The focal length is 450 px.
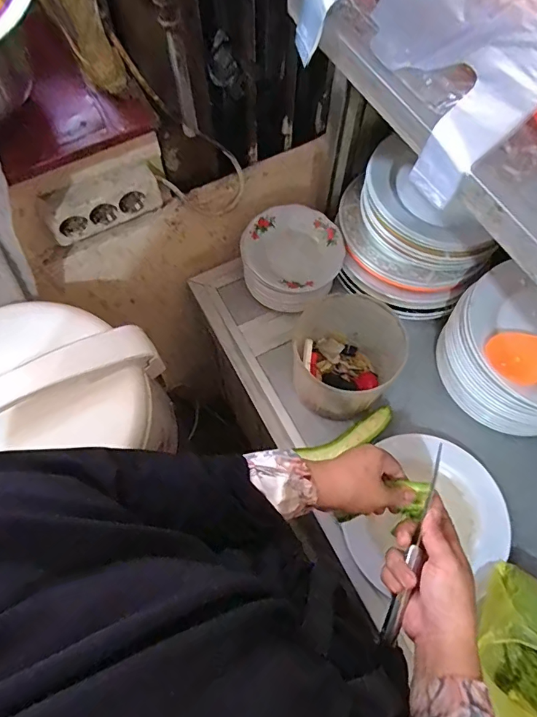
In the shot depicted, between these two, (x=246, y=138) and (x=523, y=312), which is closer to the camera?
(x=523, y=312)

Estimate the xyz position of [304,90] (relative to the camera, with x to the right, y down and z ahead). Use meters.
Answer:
(0.054, -0.403, 0.676)

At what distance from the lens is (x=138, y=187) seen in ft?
1.92

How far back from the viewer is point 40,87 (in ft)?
1.60

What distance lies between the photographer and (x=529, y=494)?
2.098 feet

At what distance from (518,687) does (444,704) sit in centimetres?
25.7

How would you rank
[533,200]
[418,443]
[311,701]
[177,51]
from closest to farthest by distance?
[311,701] < [533,200] < [177,51] < [418,443]

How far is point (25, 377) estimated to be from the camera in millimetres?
469

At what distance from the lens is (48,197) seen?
1.887 feet

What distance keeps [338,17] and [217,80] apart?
0.23 m

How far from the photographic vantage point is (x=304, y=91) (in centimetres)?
67.9

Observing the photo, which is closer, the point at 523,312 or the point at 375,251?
the point at 523,312

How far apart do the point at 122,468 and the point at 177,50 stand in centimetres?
42.7

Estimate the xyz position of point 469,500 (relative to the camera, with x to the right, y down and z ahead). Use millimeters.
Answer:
(278, 197, 623)

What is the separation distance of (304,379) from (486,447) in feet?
0.97

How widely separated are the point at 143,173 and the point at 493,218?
1.407 feet

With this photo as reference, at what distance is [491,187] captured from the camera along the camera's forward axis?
1.102 feet

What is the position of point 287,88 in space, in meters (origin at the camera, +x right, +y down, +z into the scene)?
(0.027, -0.395, 0.658)

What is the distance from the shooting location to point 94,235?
63.3 centimetres

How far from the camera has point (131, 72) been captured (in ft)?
1.66

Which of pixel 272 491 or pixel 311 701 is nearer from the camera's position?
pixel 311 701

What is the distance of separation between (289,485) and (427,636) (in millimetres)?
175

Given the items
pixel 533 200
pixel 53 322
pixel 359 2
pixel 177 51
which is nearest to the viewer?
pixel 533 200
